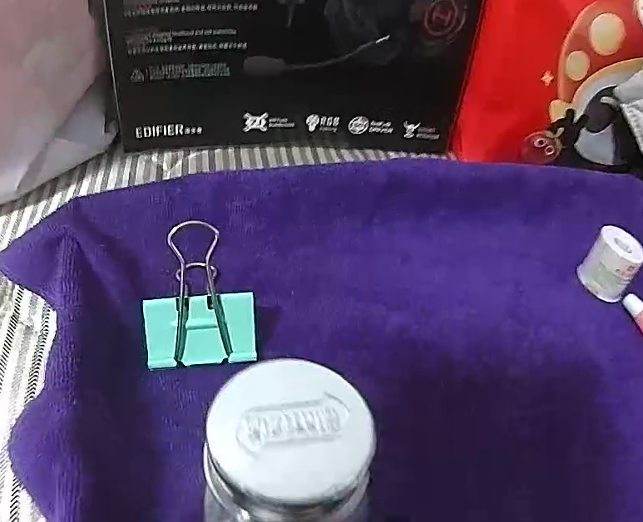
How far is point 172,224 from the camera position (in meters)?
0.22

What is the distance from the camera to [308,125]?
310mm

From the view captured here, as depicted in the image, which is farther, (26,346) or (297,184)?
(297,184)

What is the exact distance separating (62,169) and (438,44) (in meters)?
0.23

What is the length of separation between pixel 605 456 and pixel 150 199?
22.2 cm

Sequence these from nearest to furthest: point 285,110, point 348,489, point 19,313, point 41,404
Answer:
point 348,489 < point 41,404 < point 19,313 < point 285,110

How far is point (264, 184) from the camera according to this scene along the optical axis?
0.23 m

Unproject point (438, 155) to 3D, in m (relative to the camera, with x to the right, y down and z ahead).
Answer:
(0.081, -0.075, 0.342)

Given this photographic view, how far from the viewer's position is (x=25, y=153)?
23.8 centimetres

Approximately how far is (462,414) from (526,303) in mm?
80

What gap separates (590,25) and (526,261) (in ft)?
0.52

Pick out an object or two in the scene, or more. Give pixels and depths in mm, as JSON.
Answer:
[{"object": "silver lid", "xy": [290, 475], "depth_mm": 80}, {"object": "purple towel", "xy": [422, 334], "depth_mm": 213}, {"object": "green binder clip", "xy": [201, 334], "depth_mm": 184}]

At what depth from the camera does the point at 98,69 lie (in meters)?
0.26

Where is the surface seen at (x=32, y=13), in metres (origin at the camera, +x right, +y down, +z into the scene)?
(-0.125, -0.127, 0.194)

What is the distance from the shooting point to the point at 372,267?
23.8cm

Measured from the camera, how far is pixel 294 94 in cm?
29.5

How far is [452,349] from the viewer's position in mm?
209

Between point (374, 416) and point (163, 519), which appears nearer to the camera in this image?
point (163, 519)
